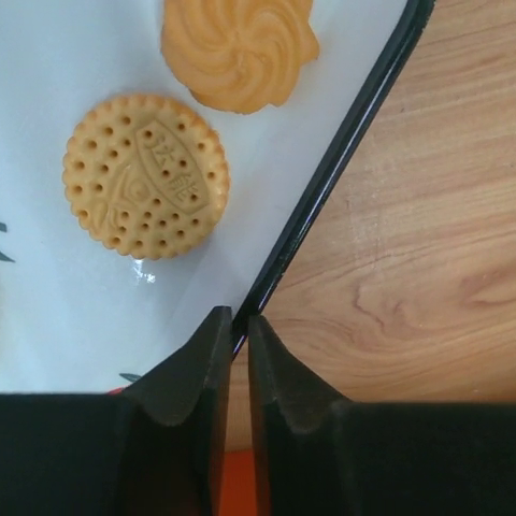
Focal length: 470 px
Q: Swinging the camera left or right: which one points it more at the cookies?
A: left
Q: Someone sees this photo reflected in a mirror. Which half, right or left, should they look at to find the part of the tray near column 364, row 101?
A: left
